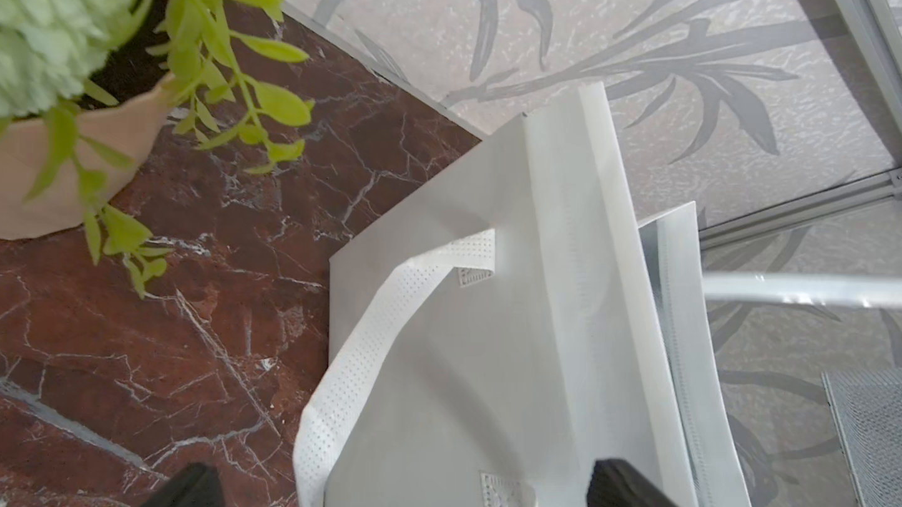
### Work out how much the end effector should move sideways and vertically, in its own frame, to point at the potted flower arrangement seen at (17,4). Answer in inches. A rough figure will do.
3 in left / 4 in up.

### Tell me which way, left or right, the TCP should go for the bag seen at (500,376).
Right.

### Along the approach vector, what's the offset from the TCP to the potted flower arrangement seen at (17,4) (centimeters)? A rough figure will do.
Approx. 3 cm.

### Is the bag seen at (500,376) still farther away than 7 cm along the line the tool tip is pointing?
Yes.

